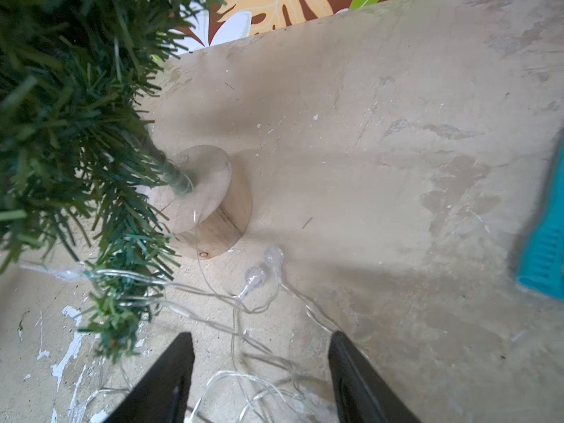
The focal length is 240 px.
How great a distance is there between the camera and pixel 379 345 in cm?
16.0

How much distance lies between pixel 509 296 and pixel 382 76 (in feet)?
0.763

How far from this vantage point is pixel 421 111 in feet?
0.808

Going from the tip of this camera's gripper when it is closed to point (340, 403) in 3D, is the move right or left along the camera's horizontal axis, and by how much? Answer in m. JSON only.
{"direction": "right", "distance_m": 0.029}

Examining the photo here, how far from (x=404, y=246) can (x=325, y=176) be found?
0.295 feet

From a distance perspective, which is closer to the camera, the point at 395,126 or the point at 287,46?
the point at 395,126

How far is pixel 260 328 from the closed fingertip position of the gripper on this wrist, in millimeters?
93

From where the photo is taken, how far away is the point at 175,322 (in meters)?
0.199

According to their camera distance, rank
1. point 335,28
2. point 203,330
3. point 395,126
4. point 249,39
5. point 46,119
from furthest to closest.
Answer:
1. point 249,39
2. point 335,28
3. point 395,126
4. point 203,330
5. point 46,119

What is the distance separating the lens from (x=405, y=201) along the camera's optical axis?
8.05 inches

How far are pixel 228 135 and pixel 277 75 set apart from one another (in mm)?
117

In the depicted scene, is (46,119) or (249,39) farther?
(249,39)

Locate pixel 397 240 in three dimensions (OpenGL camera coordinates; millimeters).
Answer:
(87, -21, -191)

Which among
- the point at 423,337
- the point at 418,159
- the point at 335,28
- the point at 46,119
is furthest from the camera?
the point at 335,28

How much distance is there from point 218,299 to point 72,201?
0.145 meters

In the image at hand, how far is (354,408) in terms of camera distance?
80 mm

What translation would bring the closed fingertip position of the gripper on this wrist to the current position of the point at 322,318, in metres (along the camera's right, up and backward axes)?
(0.037, -0.022, -0.080)

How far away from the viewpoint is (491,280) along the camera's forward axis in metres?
0.165

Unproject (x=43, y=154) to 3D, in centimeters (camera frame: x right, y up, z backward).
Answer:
(-7.5, 1.7, -6.8)

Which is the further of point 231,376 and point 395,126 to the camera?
point 395,126

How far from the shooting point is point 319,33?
1.229ft

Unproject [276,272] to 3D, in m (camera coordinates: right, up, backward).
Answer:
(-0.005, -0.048, -0.200)

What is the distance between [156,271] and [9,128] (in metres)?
0.073

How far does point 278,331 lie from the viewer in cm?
17.7

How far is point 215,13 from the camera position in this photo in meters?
0.433

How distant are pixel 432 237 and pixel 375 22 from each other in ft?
1.023

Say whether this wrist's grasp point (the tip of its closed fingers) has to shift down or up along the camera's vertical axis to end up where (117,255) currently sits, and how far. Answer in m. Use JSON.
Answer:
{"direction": "up", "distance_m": 0.031}
